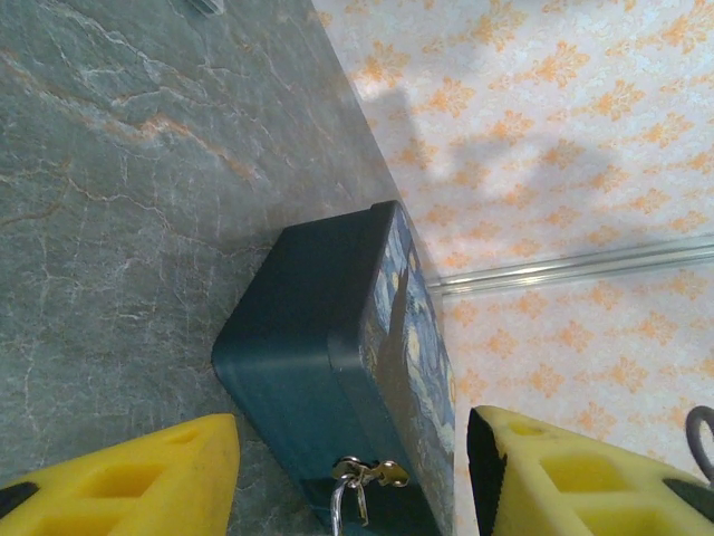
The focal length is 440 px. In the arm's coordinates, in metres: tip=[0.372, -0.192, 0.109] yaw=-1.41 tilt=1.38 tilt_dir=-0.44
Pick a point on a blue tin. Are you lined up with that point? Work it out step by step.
Blue tin: pixel (314, 336)
Spot straight below the gripper: (36, 448)
Error right in the picture: about 0.060 m
Error up in the picture: about 0.045 m
Picture right, in the arm's axes = (cos(yaw), sin(yaw)) = (cos(-1.41), sin(-1.41)) = (0.160, -0.987)
Picture up, in the arm's axes = (-sin(yaw), cos(yaw)) = (0.987, 0.160)
Move = error right * picture right + error up * picture up = 0.060 * (0.160, -0.987) + 0.045 * (0.987, 0.160) = (0.054, -0.052) m
New position = tip + move = (0.372, -0.192) + (0.054, -0.052) = (0.426, -0.244) m
Distance to move = sqrt(0.054^2 + (-0.052)^2) = 0.075 m
Lined up (within 0.02 m)? 0.075 >= 0.02, so no
